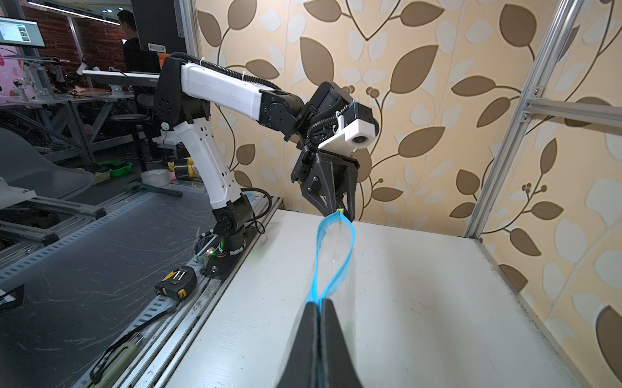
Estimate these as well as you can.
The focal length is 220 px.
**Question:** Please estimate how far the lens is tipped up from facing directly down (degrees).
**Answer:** 63 degrees

